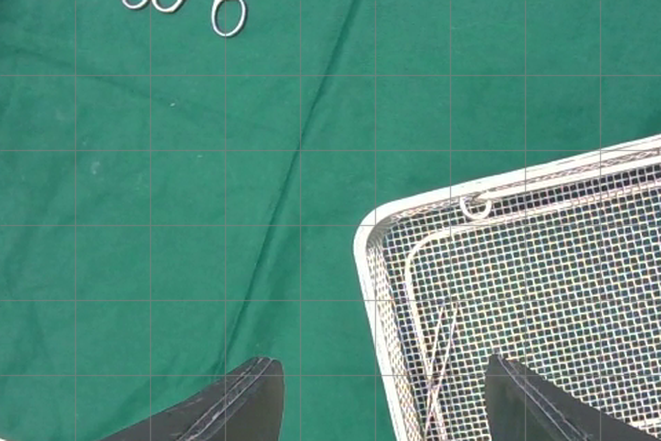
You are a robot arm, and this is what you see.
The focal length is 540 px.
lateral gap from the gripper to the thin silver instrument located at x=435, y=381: right: 1.5 in
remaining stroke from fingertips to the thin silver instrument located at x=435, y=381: 4.6 in
